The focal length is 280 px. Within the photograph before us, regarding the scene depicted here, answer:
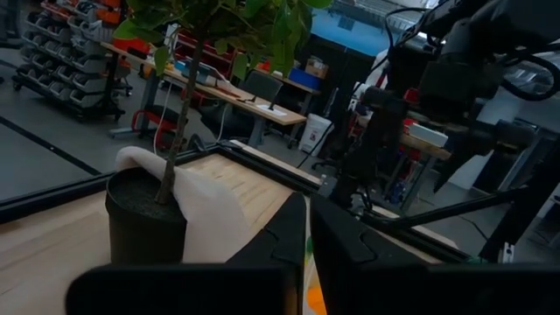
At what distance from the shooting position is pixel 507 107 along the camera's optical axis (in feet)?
14.63

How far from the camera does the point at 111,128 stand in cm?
332.6

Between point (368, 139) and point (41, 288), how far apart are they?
0.60m

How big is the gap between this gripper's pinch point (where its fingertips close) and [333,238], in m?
0.04

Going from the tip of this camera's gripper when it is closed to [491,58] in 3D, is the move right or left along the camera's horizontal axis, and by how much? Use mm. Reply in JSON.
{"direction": "right", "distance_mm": 214}

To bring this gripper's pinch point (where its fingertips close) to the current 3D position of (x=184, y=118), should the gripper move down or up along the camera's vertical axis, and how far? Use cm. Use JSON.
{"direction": "up", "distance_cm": 6.7}

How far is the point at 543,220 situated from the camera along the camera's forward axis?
4295 millimetres

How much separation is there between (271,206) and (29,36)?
171.15 inches

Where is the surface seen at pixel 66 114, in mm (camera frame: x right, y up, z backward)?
(-2469, 525, -3216)

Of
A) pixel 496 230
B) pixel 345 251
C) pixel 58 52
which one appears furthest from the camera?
pixel 58 52

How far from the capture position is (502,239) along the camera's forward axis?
0.66 m

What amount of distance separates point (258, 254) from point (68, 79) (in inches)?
161.49

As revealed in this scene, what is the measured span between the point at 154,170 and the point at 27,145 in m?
2.79

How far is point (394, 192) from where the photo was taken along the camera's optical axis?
3.45 meters

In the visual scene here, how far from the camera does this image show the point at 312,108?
14.533ft

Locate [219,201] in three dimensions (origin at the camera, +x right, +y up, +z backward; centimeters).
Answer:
(-8.1, -5.4, -36.4)

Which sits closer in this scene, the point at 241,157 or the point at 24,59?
the point at 241,157

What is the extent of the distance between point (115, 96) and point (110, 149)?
122.0cm

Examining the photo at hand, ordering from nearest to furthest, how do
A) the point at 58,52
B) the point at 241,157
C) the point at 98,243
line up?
the point at 98,243
the point at 241,157
the point at 58,52

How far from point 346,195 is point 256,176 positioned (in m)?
0.25

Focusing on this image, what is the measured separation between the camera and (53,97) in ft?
10.66

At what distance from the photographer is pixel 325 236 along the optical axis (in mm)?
83

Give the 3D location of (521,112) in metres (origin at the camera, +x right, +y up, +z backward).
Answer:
(3.753, 0.746, -4.394)

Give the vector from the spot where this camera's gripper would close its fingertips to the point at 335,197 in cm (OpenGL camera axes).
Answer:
(13.0, -7.9, -63.4)

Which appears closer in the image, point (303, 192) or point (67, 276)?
point (67, 276)

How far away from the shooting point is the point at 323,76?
4.33 metres

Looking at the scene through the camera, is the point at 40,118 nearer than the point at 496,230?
No
